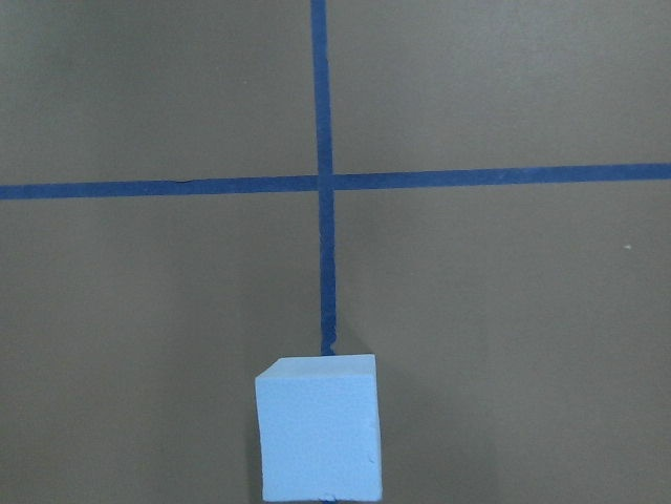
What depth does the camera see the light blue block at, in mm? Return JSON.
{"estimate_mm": 231}
